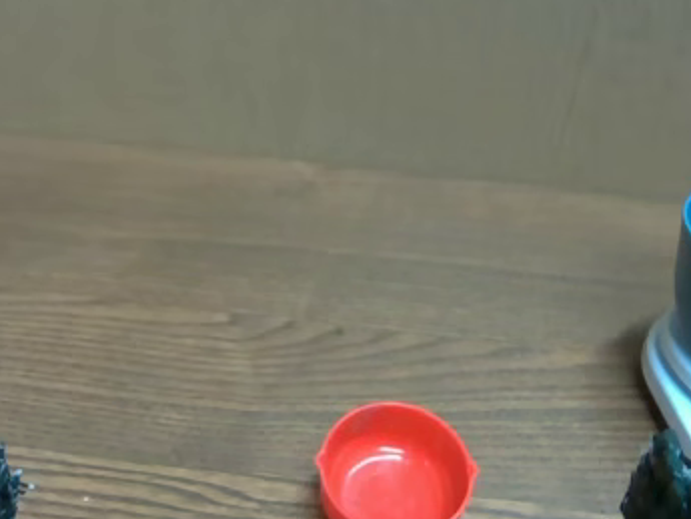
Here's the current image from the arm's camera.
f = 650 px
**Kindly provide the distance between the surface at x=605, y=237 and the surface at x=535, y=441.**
About 25.6cm, straight-line.

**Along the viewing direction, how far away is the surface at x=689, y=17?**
Depth: 53.2cm.

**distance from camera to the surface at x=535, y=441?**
Somewhere near 33.6cm.

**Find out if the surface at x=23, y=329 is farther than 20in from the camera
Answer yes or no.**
no

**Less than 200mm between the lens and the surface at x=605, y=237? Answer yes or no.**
no

